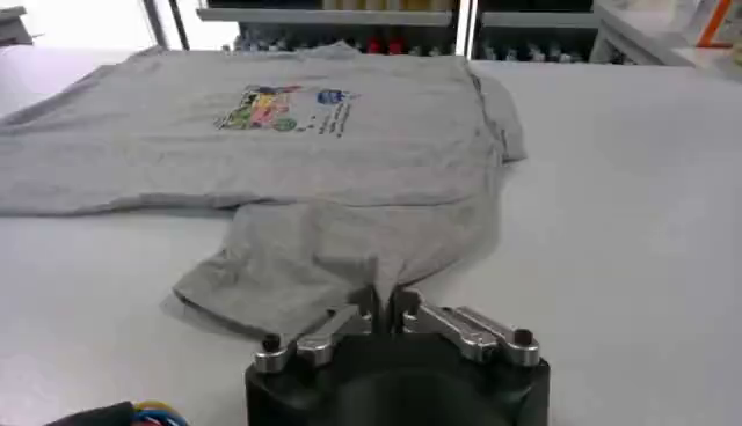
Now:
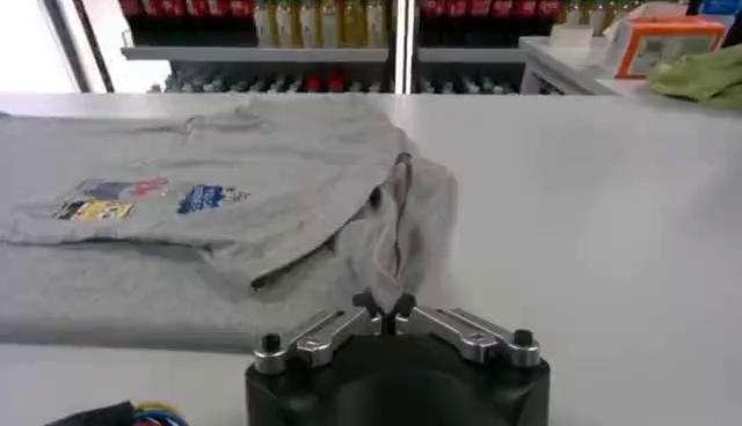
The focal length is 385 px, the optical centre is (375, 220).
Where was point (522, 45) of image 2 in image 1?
[595, 9]
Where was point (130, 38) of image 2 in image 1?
[205, 1]
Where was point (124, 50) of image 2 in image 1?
[199, 11]
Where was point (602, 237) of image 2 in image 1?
[634, 206]
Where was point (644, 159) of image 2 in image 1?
[702, 134]
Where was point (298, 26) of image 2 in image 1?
out of view
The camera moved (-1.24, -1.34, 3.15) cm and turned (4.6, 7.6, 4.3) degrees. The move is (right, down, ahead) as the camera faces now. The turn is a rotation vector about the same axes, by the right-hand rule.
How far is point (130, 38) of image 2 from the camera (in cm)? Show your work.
In image 1: (205, 1)
Lens distortion: small
Corrected for the turn = (205, 1) rotated by (-4.6, -7.6, -4.3) degrees = (133, 42)
Shift in y = 42 − 38 = 4 px, too small to triangulate
Depth by eye ≈ 130.1 cm
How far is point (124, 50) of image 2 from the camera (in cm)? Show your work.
In image 1: (199, 11)
Lens distortion: small
Corrected for the turn = (199, 11) rotated by (-4.6, -7.6, -4.3) degrees = (126, 52)
Shift in x = 126 − 124 = 2 px, too small to triangulate
Depth by eye ≈ 128.5 cm
